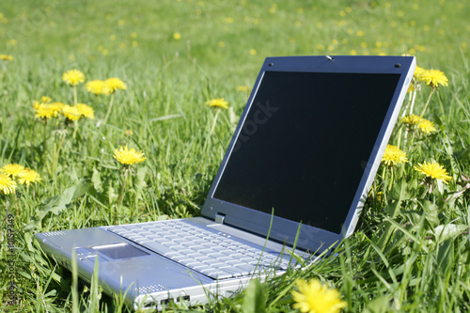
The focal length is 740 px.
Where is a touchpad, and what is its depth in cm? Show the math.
Pixel: (119, 251)
Edges: (92, 248), (148, 254)
Size in pixels = √((148 - 92)² + (254 - 248)²) = 56 px
Actual size ≈ 7.2 cm
Distance from the camera = focal length × actual size / size in pixels = 740 × 7.2 / 56 = 95.1 cm
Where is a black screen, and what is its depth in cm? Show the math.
Pixel: (307, 145)
Edges: (247, 207), (375, 75)
Size in pixels = √((375 - 247)² + (207 - 75)²) = 184 px
Actual size ≈ 25.2 cm
Distance from the camera = focal length × actual size / size in pixels = 740 × 25.2 / 184 = 101.3 cm
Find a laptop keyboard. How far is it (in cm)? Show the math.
Pixel: (200, 248)
Edges: (110, 227), (285, 269)
Size in pixels = √((285 - 110)² + (269 - 227)²) = 180 px
Actual size ≈ 23.1 cm
Distance from the camera = focal length × actual size / size in pixels = 740 × 23.1 / 180 = 95.0 cm
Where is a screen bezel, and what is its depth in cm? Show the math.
Pixel: (371, 165)
Edges: (258, 233), (379, 56)
Size in pixels = √((379 - 258)² + (233 - 56)²) = 214 px
Actual size ≈ 28.5 cm
Distance from the camera = focal length × actual size / size in pixels = 740 × 28.5 / 214 = 98.6 cm
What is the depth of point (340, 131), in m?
0.98
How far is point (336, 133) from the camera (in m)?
0.98
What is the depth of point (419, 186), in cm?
97.7
